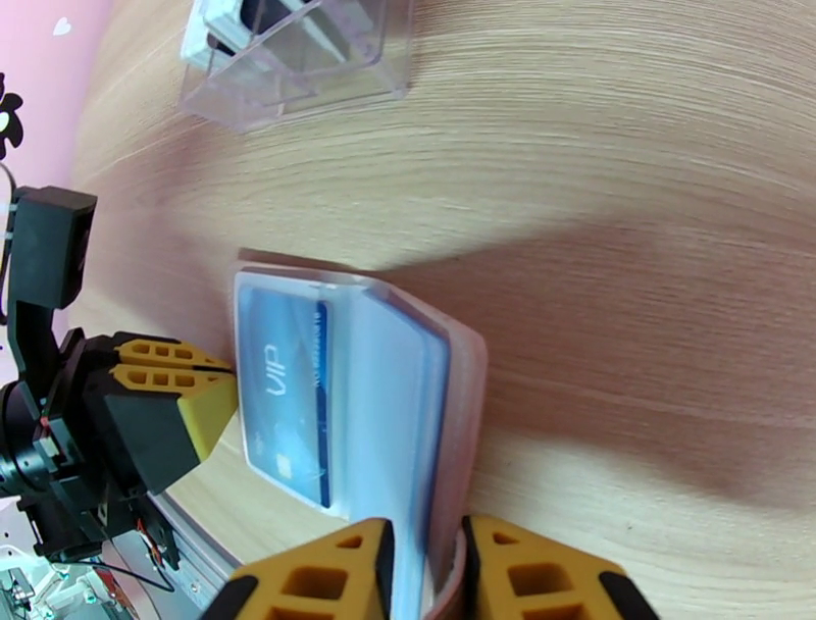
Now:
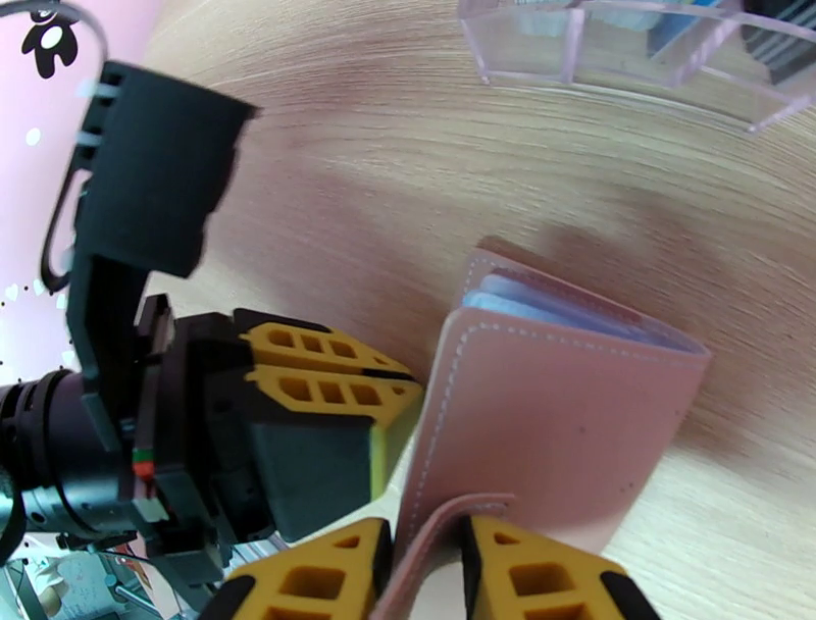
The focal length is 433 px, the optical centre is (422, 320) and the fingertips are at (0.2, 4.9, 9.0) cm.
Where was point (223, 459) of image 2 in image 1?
[97, 424]
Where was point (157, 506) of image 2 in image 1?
[51, 443]
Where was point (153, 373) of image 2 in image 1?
[60, 372]
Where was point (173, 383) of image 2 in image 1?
[68, 376]
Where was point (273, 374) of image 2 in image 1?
[126, 369]
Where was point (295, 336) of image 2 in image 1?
[152, 346]
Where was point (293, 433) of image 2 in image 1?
[126, 402]
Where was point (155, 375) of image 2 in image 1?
[60, 373]
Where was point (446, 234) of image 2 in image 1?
[231, 248]
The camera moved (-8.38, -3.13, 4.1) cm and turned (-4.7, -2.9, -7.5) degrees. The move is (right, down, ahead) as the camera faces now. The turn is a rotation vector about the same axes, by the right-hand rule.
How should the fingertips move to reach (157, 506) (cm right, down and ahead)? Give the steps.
In image 1: (51, 443)
Lens distortion: too large to triangulate
Depth by eye ≈ 7.8 cm
Right of the camera ≈ -6.2 cm
Down from the camera ≈ 4.4 cm
From the fingertips = (right, down, depth) - fingertips = (-6.2, 4.4, 7.8) - (0.2, 4.9, 9.0) = (-6.4, -0.5, -1.2) cm
Would the fingertips close on that exact spot? no
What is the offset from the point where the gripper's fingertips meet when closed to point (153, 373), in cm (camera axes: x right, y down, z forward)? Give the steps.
In image 1: (60, 372)
Lens distortion: too large to triangulate
Depth by eye ≈ 10.5 cm
Right of the camera ≈ -7.8 cm
Down from the camera ≈ 1.5 cm
From the fingertips = (right, down, depth) - fingertips = (-7.8, 1.5, 10.5) - (0.2, 4.9, 9.0) = (-8.0, -3.4, 1.5) cm
Would the fingertips close on that exact spot? no
